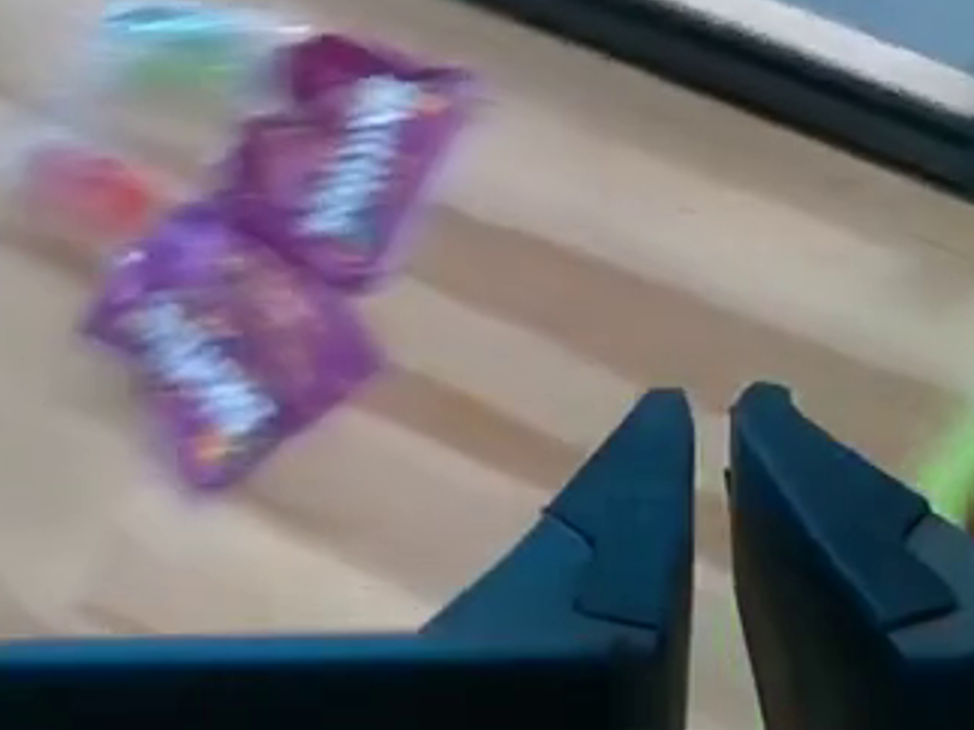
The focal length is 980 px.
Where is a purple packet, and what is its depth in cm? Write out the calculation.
Location: (245, 346)
Edges: (148, 236), (295, 430)
Span in pixels = √((295 - 148)² + (430 - 236)²) = 243 px
Real span ≈ 7.8 cm
Depth = focal length · real span / span in pixels = 980 · 7.8 / 243 = 31.5 cm
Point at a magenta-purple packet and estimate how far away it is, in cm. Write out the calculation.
Location: (332, 169)
Edges: (289, 256), (384, 62)
Span in pixels = √((384 - 289)² + (256 - 62)²) = 216 px
Real span ≈ 7.2 cm
Depth = focal length · real span / span in pixels = 980 · 7.2 / 216 = 32.7 cm
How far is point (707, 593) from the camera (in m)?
0.297
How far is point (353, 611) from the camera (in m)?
0.296
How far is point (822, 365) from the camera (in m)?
0.313
